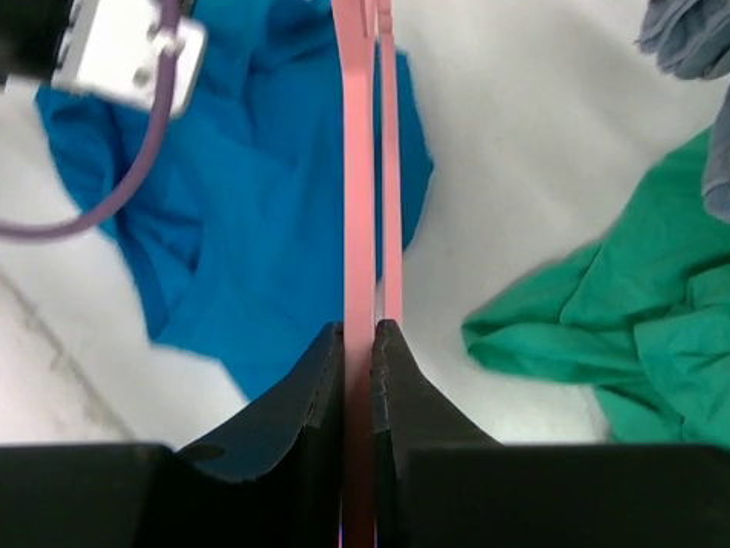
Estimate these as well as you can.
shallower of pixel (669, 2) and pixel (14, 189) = Pixel (669, 2)
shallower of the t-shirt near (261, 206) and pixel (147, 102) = Pixel (147, 102)
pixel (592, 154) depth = 44.5 cm
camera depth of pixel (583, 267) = 41.7 cm
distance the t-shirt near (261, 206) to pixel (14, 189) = 18.3 cm
